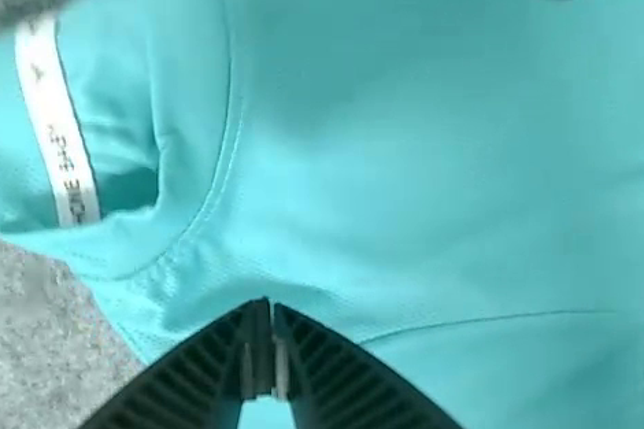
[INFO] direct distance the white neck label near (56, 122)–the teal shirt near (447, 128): 98 mm
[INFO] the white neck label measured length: 51 mm
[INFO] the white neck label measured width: 11 mm
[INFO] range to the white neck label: 155 mm
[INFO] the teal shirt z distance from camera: 157 mm
